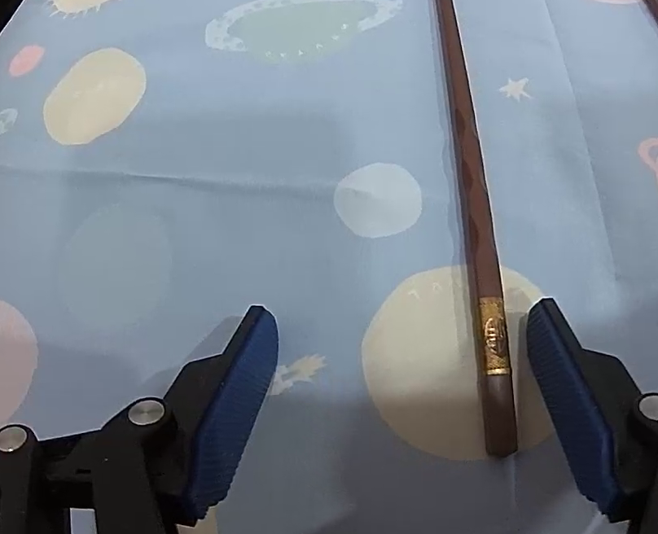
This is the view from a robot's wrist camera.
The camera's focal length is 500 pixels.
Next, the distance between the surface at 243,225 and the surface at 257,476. 7.0 cm
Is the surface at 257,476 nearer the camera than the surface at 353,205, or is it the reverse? the surface at 257,476
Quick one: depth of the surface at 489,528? 10.6 cm
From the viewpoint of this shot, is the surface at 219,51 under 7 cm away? no
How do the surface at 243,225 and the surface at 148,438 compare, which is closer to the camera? the surface at 148,438
